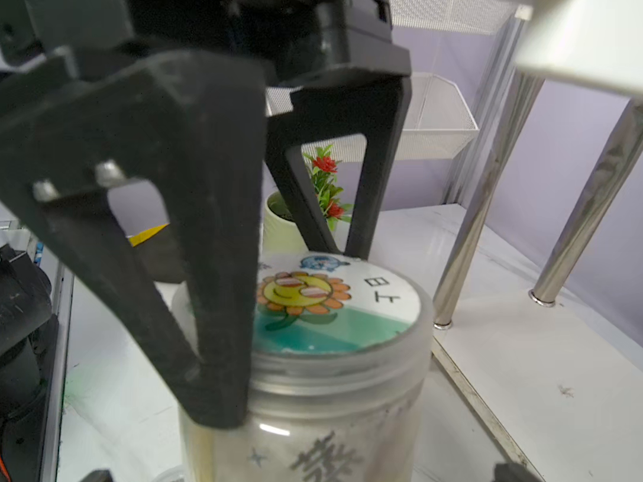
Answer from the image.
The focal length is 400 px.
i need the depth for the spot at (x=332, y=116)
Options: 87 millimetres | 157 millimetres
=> 157 millimetres
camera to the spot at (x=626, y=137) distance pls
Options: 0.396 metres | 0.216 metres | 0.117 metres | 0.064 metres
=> 0.396 metres
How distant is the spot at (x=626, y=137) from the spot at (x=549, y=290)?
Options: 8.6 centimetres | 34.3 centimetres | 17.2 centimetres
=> 17.2 centimetres
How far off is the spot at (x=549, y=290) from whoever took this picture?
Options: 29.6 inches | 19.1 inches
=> 19.1 inches
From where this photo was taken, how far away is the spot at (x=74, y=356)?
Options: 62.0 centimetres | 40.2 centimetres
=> 40.2 centimetres
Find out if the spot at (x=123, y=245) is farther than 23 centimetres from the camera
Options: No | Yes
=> No
